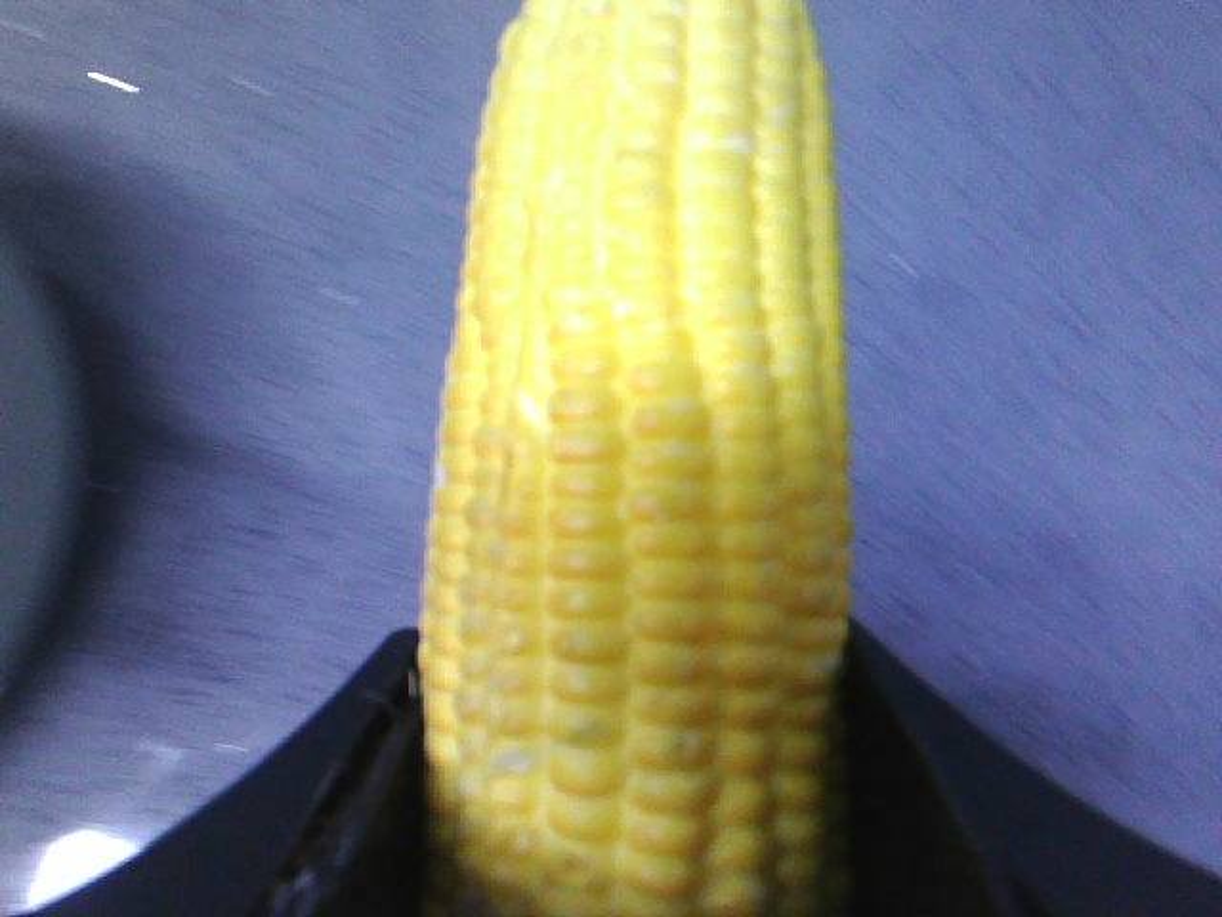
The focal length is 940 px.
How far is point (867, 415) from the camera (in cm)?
32.9
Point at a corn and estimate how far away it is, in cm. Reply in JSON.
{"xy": [634, 619], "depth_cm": 7.9}
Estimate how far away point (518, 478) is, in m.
0.084
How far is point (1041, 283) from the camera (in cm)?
34.7
